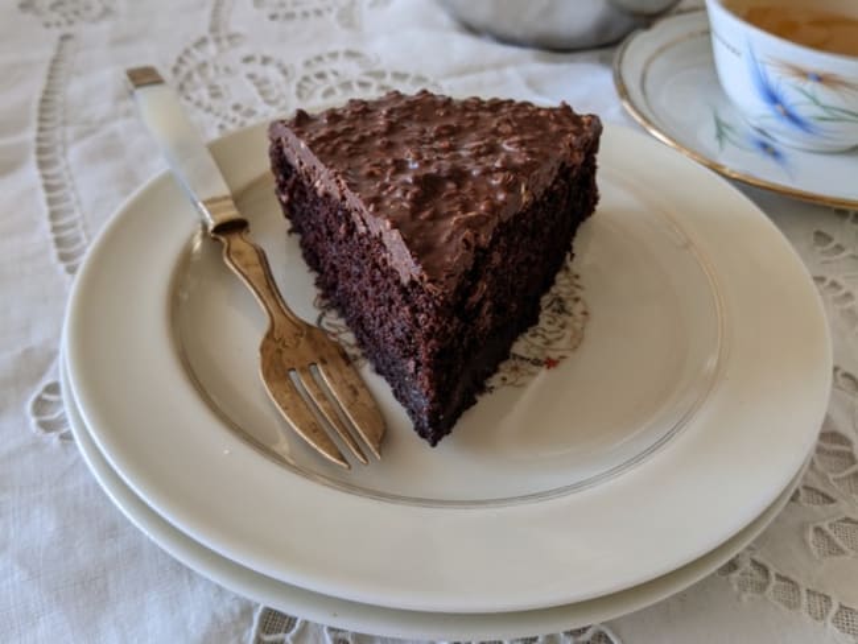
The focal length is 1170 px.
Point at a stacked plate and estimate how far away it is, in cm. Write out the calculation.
Pixel: (512, 465)
Endpoints: (74, 428), (824, 407)
Size in the image = sqrt((824 - 74)^2 + (428 - 407)^2) = 750 px
Actual size ≈ 18.4 cm
Depth = focal length * actual size / size in the image = 1170 * 18.4 / 750 = 28.7 cm
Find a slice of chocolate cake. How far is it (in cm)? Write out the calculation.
Pixel: (436, 228)
Endpoints: (436, 96), (436, 442)
Size in the image = 442 - 96 = 346 px
Actual size ≈ 9.3 cm
Depth = focal length * actual size / size in the image = 1170 * 9.3 / 346 = 31.4 cm
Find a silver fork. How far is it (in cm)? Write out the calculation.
Pixel: (285, 341)
Endpoints: (135, 67), (364, 463)
Size in the image = sqrt((364 - 135)^2 + (463 - 67)^2) = 457 px
Actual size ≈ 12.2 cm
Depth = focal length * actual size / size in the image = 1170 * 12.2 / 457 = 31.2 cm
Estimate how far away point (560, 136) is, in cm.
32.8
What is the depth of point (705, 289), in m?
0.325
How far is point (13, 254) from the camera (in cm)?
35.3
